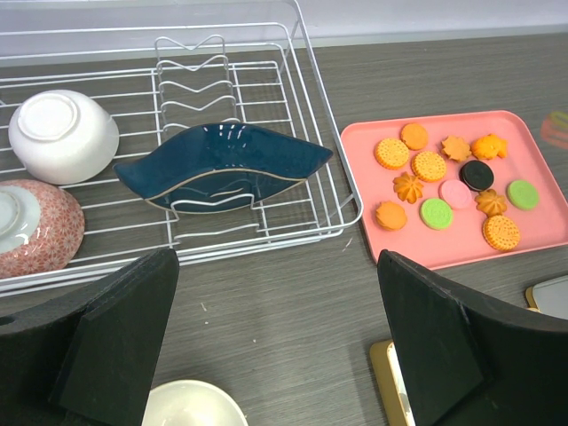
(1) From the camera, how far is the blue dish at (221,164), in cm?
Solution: 30.2
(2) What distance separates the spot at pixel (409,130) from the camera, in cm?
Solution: 50.2
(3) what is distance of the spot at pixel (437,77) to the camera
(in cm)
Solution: 56.4
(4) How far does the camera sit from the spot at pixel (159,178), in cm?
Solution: 30.9
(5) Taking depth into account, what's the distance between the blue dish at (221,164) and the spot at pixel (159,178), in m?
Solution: 0.058
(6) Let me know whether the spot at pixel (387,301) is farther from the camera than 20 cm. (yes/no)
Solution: no
